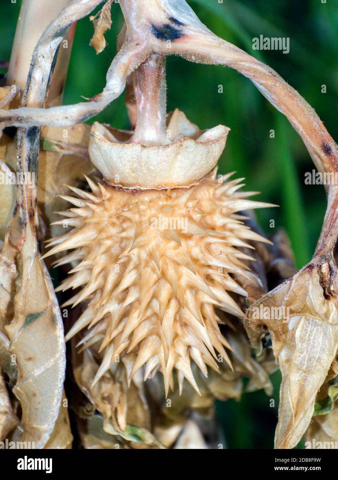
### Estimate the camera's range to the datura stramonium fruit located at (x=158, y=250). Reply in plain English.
I'd estimate 136 millimeters.

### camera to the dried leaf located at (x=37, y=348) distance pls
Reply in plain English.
Its depth is about 142 millimeters.

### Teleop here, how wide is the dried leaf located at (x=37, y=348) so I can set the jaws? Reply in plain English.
Roughly 10 millimeters.

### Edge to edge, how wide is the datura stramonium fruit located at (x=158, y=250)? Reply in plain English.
About 40 millimeters, judging by the image.

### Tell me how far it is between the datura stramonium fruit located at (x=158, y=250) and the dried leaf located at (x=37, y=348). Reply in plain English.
That's roughly 30 millimeters.

